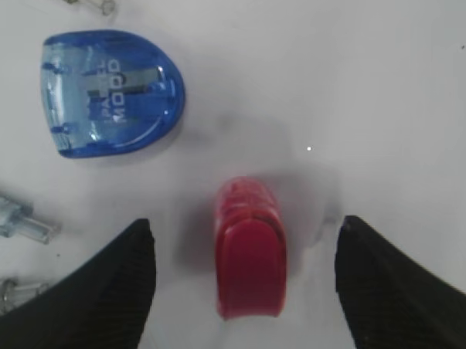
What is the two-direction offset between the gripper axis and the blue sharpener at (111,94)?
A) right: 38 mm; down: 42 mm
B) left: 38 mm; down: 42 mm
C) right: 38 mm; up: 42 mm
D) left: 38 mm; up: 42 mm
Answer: D
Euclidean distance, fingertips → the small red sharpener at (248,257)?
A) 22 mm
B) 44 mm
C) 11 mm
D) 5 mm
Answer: A
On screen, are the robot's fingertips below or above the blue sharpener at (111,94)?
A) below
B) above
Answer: A
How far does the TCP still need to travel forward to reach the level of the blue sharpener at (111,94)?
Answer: 8 mm.
